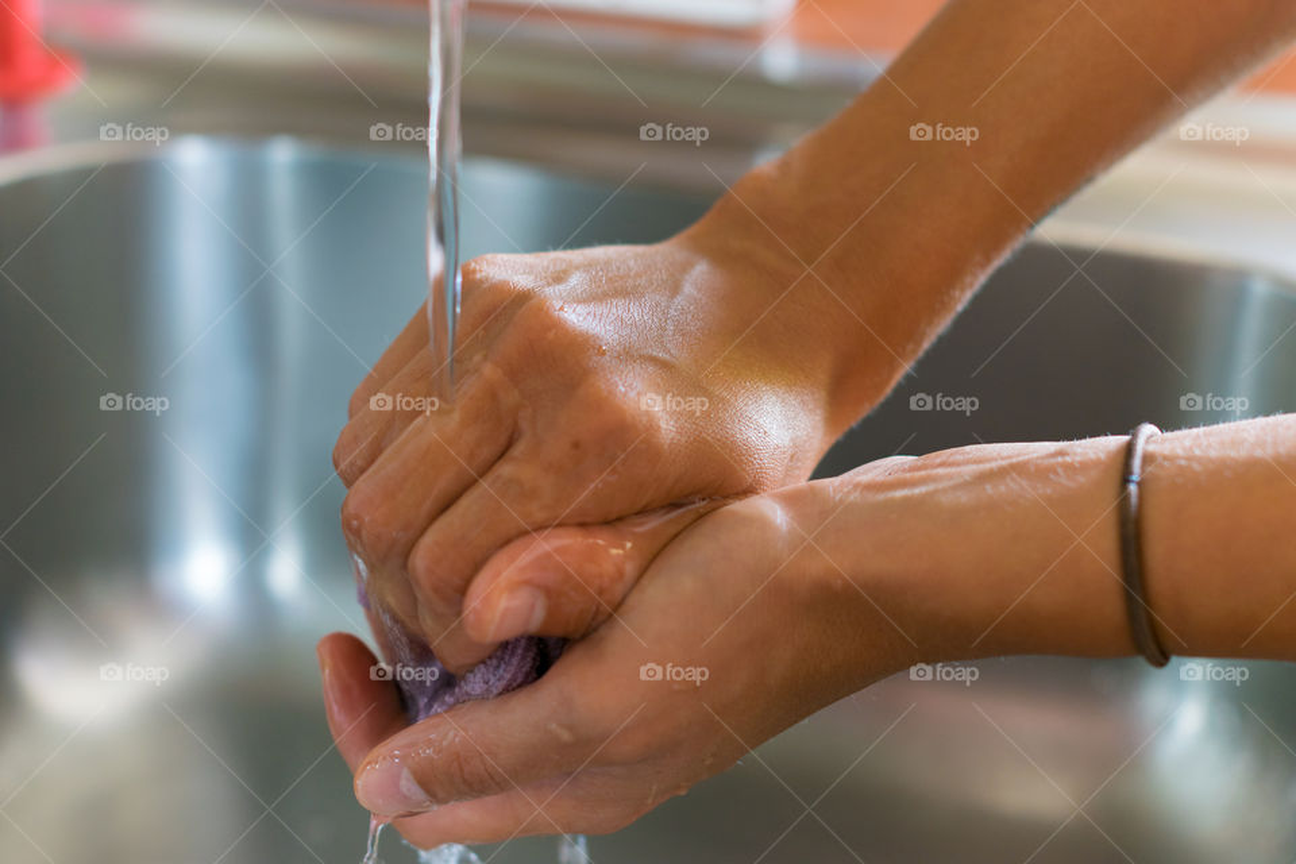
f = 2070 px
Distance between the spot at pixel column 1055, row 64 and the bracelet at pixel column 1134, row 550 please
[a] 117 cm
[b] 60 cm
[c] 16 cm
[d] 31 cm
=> c
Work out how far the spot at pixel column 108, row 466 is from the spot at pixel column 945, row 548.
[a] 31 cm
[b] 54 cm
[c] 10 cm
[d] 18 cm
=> a
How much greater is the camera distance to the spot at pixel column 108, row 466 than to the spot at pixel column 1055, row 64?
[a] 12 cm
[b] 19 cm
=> a
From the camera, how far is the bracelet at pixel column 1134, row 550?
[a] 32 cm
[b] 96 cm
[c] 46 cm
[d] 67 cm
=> c
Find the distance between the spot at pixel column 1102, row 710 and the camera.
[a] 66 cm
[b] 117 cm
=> a
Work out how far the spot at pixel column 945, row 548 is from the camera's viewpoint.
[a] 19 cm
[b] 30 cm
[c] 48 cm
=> c
